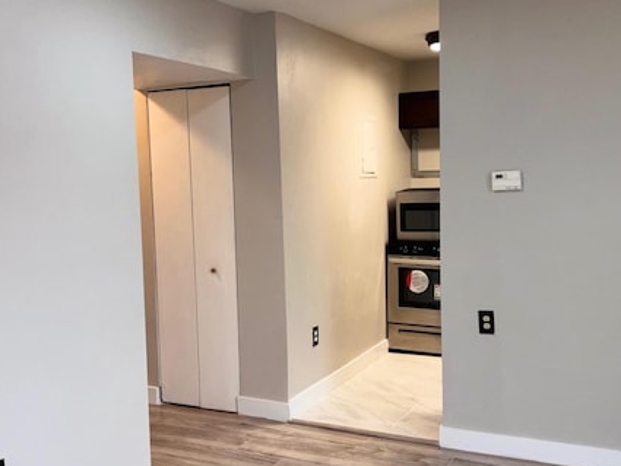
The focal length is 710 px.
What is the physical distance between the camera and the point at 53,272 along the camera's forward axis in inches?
104

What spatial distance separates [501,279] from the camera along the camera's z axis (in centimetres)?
353

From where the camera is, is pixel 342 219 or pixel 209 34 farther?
pixel 342 219

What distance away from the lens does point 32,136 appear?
2.55 m

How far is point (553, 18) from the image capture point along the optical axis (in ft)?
11.0

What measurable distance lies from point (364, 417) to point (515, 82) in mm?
2030

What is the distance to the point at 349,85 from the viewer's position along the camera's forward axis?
482 centimetres

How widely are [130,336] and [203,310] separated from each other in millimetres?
1193

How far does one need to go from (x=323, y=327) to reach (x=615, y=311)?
179 cm

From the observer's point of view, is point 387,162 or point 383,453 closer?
point 383,453

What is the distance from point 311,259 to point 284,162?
67 cm

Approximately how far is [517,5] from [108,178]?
207cm

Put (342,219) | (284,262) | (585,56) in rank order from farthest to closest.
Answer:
(342,219) → (284,262) → (585,56)

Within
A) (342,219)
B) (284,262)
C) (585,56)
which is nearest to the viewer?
(585,56)

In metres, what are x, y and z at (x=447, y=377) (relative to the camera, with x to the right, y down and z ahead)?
(0.70, 0.74, 3.67)

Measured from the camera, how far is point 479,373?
11.8 feet

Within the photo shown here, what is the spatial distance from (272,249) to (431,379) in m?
1.59

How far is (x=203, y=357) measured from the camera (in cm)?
430

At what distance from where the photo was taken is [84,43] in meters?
2.77

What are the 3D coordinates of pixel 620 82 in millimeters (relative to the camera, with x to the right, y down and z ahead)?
(1402, -682, 3259)

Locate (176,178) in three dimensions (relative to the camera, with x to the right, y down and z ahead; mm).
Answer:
(-816, -328, 4262)

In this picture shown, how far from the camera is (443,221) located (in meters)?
3.61
